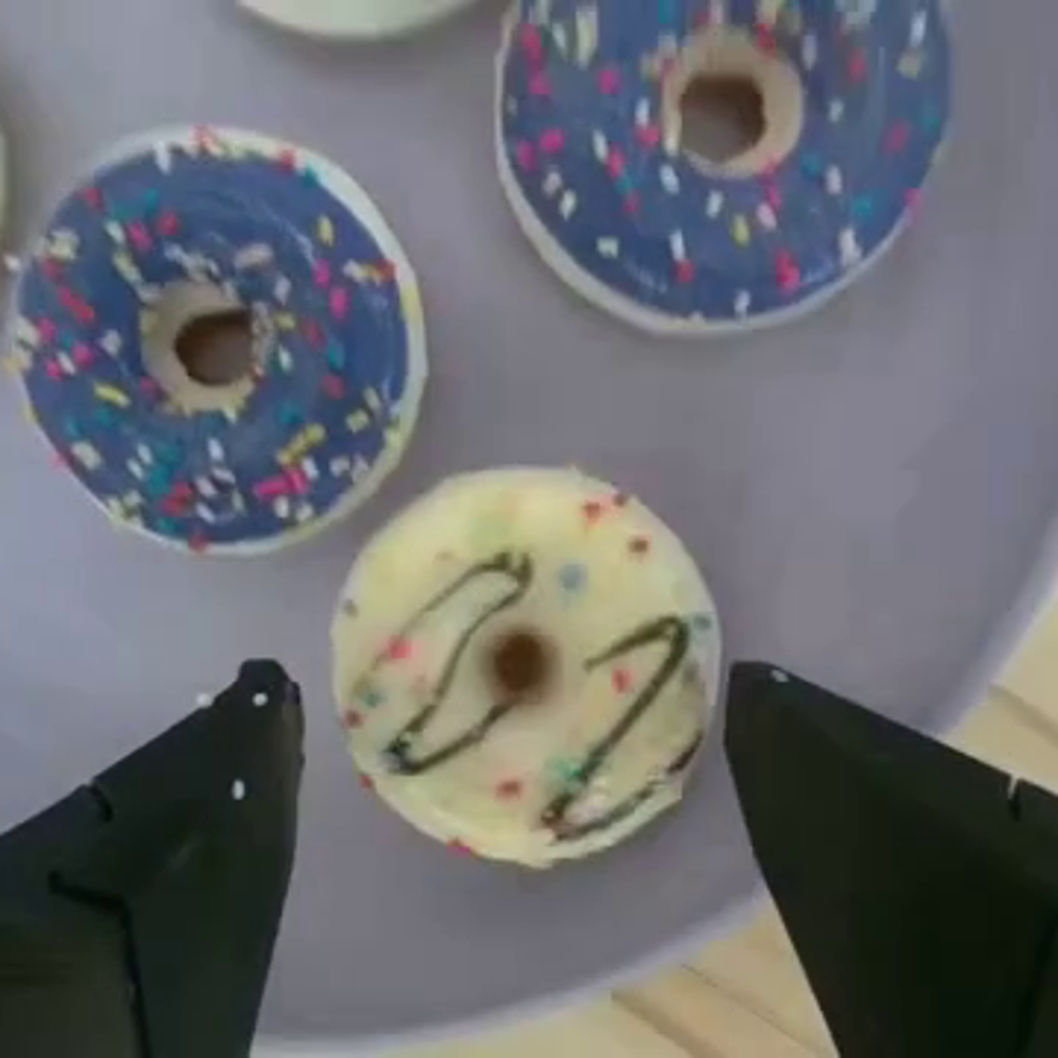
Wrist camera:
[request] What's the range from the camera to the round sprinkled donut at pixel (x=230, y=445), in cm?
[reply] 11.4 cm or so.
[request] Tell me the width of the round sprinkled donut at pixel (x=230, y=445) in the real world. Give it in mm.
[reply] About 49 mm.
